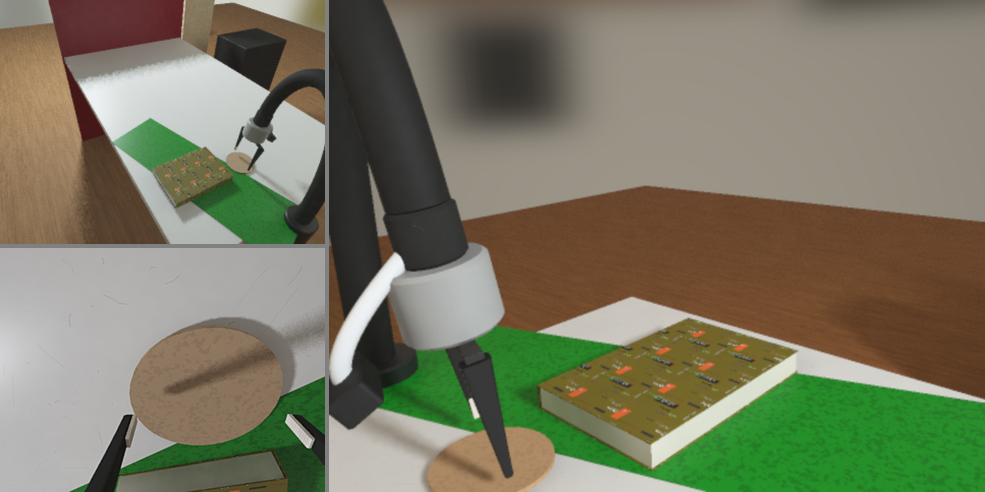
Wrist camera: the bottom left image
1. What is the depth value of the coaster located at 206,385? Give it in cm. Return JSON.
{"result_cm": 11.4}
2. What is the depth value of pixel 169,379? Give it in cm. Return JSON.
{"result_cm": 11.3}
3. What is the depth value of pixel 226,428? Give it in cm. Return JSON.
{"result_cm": 13.6}
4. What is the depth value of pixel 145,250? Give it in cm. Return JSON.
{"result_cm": 8.1}
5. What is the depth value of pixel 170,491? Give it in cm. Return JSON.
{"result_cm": 15.9}
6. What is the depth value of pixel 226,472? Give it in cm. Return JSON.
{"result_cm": 15.4}
